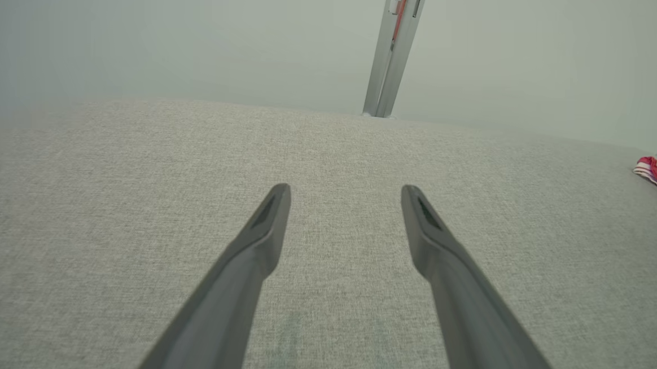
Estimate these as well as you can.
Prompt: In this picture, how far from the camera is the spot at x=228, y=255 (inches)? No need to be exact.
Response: 3 in

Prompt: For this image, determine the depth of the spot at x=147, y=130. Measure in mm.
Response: 277 mm

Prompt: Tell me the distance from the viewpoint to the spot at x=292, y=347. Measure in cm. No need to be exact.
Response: 14 cm

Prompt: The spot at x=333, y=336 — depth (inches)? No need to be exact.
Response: 6 in

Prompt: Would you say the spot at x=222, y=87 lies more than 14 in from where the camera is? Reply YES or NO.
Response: YES

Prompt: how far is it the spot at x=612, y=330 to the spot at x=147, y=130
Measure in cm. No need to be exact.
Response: 41 cm

